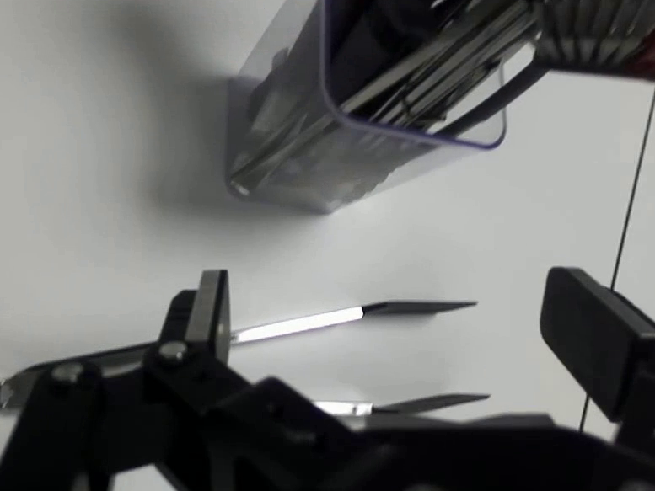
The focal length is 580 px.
Question: Say how far the red-and-grey bristled brush seen at 620,34 is from the point at 89,377.
Answer: About 246 mm apart.

Question: whether the red-and-grey bristled brush seen at 620,34 is farther from the viewer than the point at 505,397
(yes/no)
Answer: no

Question: From the camera, how far is the point at 463,104?
Answer: Close to 328 mm.

Question: Is the point at 410,66 in front of the point at 89,377, as seen from the camera? (yes/no)
Answer: no

